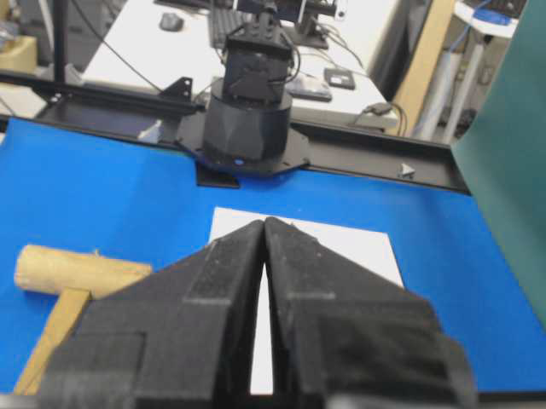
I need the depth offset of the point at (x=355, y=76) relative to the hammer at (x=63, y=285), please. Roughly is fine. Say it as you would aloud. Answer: Thirty-two inches.
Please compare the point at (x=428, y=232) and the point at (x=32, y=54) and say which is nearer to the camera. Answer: The point at (x=428, y=232).
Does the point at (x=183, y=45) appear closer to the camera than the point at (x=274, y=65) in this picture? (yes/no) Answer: No.
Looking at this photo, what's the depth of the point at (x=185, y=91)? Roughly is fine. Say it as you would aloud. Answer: Thirty-eight inches.
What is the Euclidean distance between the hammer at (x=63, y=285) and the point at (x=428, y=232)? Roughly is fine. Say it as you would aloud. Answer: Eighteen inches.
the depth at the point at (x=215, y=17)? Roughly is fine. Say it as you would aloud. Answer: Fifty-eight inches.
